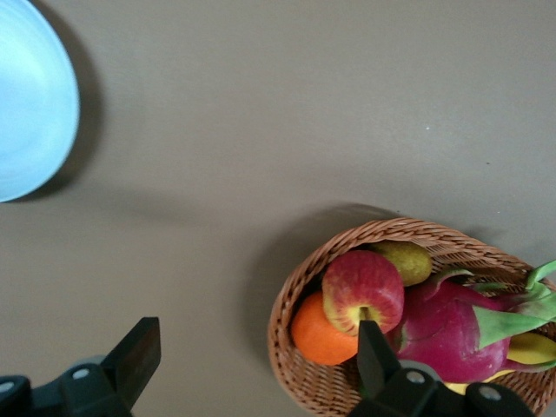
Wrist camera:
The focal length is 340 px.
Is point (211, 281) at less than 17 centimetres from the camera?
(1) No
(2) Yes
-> 1
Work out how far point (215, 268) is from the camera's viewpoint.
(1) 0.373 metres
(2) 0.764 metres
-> 1
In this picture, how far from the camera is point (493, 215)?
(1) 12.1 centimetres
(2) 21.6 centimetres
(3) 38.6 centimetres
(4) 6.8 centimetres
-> 3
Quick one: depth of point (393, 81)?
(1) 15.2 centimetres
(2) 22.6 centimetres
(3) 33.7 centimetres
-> 3
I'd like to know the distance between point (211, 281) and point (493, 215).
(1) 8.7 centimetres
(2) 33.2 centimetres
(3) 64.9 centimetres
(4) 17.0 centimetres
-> 2
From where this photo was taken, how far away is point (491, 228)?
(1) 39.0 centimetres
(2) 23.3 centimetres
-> 1
